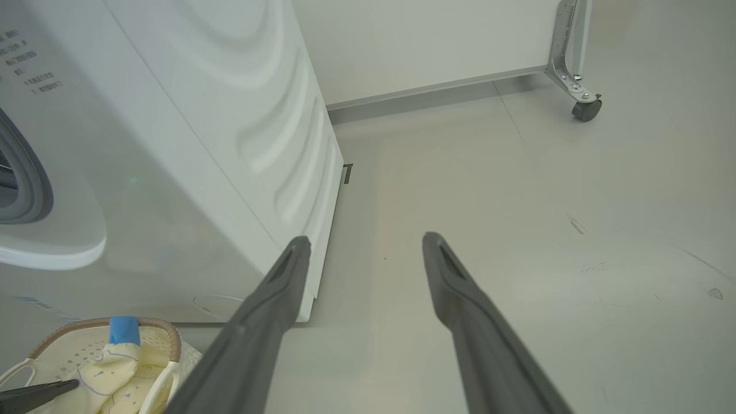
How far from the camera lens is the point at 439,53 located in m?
0.756

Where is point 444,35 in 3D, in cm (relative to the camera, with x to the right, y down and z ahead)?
(19.9, -43.4, 72.1)

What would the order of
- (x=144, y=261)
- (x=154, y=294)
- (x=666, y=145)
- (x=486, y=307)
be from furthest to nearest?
(x=666, y=145) → (x=154, y=294) → (x=144, y=261) → (x=486, y=307)

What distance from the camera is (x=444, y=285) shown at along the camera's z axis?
8.5 centimetres

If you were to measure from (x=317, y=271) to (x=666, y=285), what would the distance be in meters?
0.544

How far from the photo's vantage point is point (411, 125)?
853mm

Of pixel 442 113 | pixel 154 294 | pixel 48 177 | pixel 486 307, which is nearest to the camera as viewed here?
pixel 486 307

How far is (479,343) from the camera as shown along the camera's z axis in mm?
68

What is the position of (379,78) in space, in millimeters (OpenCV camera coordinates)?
(37, -363, 816)

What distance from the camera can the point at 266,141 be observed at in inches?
15.19

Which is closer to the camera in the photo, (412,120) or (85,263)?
(85,263)

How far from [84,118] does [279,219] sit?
23.6 centimetres

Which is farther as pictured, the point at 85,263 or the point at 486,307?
the point at 85,263

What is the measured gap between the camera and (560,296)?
0.425 meters

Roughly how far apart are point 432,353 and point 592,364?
0.674ft

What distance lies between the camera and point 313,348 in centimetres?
45.3

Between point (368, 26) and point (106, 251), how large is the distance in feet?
2.328

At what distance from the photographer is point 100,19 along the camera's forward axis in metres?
0.184

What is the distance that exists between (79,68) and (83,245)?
0.955ft

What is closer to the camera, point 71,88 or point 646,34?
point 71,88

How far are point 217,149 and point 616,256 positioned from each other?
23.55 inches

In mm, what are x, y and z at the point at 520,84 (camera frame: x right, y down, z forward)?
(477, -372, 872)

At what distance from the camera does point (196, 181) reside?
0.263 m
